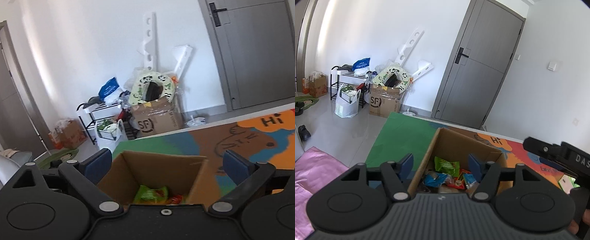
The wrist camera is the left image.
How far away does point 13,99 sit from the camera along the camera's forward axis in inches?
88.72

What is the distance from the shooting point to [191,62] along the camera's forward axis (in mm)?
1767

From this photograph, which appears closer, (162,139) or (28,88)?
(162,139)

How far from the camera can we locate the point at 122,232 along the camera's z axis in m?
0.049

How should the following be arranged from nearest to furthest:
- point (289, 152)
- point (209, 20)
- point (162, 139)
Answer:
point (289, 152) < point (162, 139) < point (209, 20)

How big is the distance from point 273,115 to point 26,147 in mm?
2963

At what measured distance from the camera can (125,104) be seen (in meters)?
1.785

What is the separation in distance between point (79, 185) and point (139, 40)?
189.8 centimetres

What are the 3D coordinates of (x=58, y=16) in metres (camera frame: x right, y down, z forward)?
(-1.089, -1.183, 1.873)

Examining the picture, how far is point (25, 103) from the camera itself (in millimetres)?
2346

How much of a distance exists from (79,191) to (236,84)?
1948mm

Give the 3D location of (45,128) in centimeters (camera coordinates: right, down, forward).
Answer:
(-149.1, 15.0, 254.1)

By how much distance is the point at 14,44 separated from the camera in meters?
2.141

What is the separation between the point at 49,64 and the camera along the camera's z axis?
7.306ft

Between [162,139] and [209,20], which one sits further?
[209,20]

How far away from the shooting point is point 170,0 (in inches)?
60.05

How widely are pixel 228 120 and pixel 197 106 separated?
1.528m

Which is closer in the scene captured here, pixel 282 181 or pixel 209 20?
pixel 282 181

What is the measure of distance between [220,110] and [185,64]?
2.019ft

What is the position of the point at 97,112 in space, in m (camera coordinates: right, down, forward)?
(-0.566, -0.080, 2.159)

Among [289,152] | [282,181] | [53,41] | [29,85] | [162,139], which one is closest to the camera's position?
[282,181]

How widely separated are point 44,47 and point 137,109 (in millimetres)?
1541

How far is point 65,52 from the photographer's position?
2.077m
